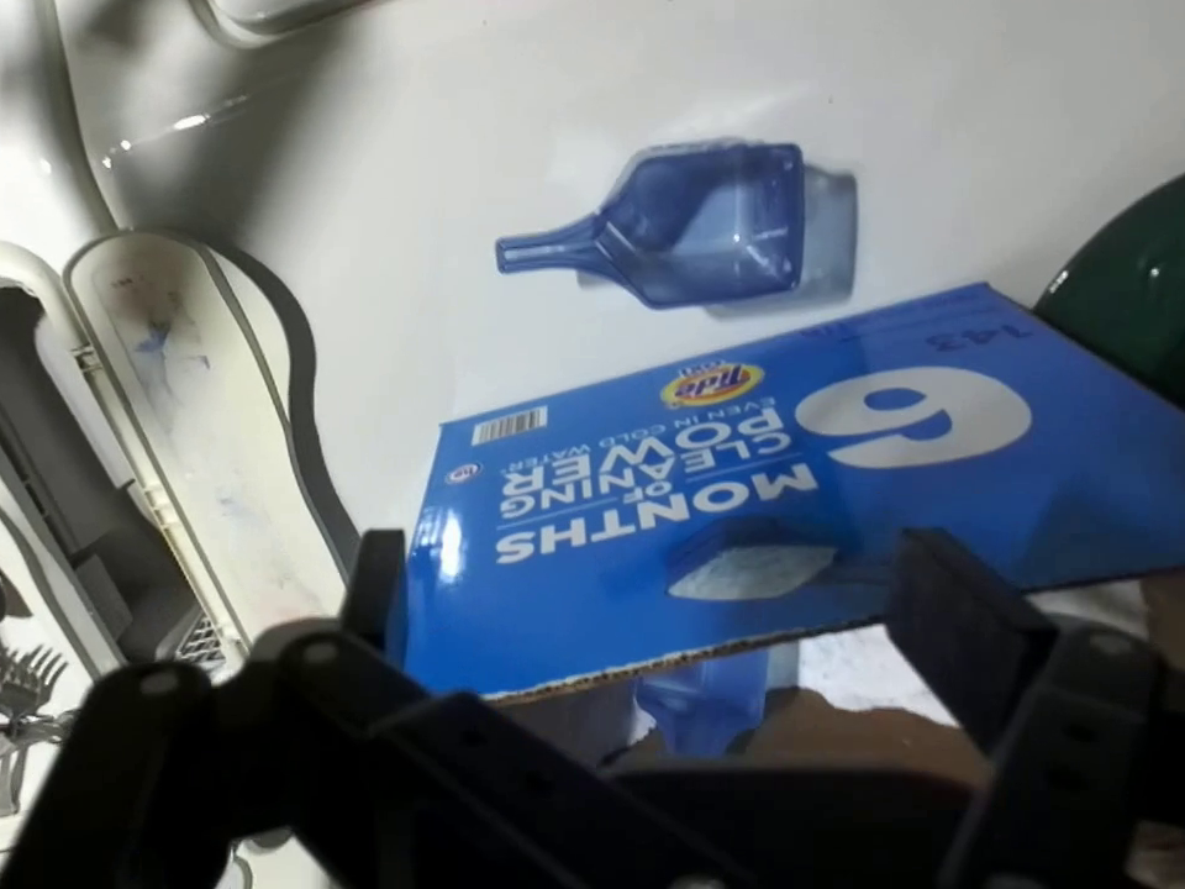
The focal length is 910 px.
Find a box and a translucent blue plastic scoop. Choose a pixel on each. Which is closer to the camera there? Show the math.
Box: pixel (672, 508), depth ≈ 33.7 cm
Translucent blue plastic scoop: pixel (689, 236), depth ≈ 45.0 cm
Depths: 33.7 < 45.0
Closer: box
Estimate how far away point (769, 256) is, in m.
0.412
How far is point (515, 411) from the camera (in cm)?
48.1
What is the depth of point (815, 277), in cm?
45.6
